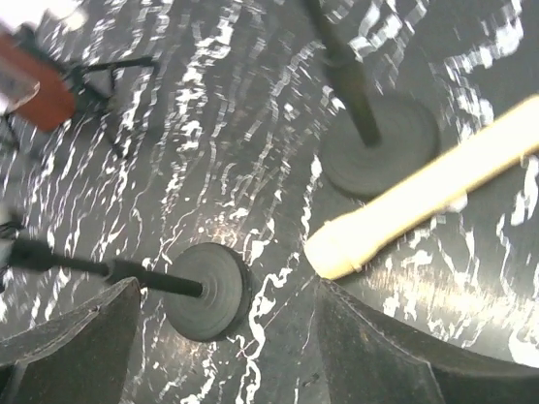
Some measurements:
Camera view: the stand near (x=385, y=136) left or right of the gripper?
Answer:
Right.
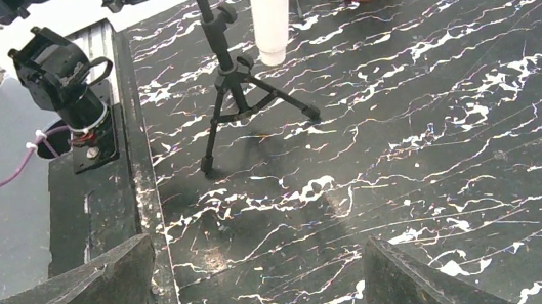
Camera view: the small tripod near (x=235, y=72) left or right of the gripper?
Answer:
Left.
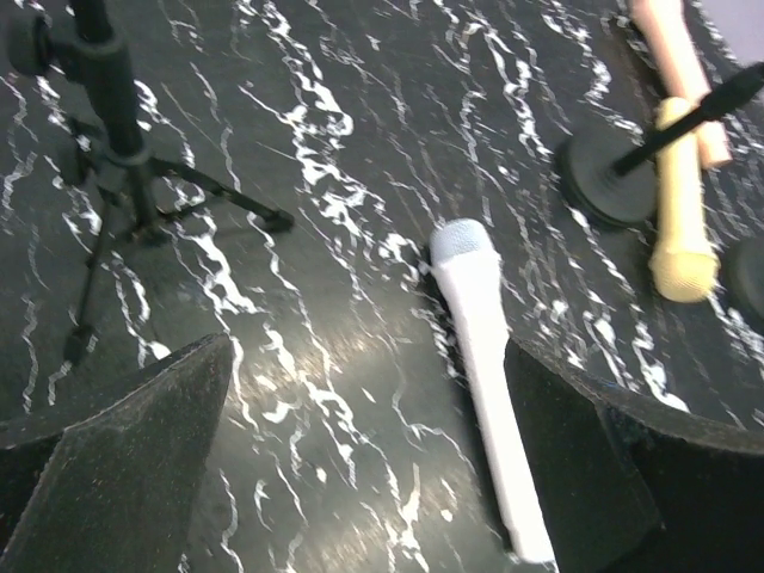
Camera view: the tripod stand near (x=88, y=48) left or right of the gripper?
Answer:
Left.
